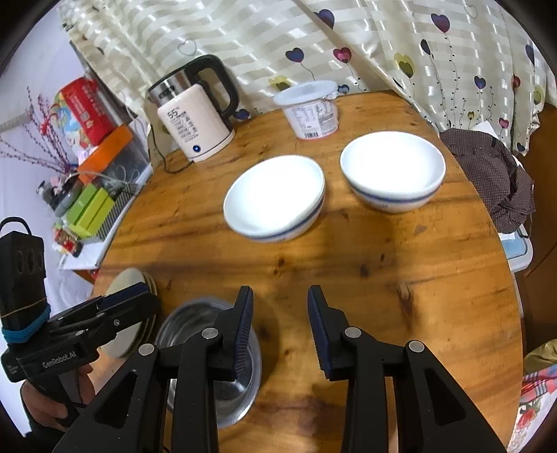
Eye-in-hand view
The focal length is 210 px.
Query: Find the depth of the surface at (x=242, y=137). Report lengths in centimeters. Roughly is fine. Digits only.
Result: 49
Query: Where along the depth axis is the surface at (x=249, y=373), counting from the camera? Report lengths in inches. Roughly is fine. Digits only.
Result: 7
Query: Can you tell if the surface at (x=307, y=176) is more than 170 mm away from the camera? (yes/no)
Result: Yes.
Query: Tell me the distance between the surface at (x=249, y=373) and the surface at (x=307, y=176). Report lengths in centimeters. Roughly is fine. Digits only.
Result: 21
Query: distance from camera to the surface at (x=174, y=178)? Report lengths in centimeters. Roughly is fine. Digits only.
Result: 50
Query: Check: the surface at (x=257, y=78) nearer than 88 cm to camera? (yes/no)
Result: Yes.
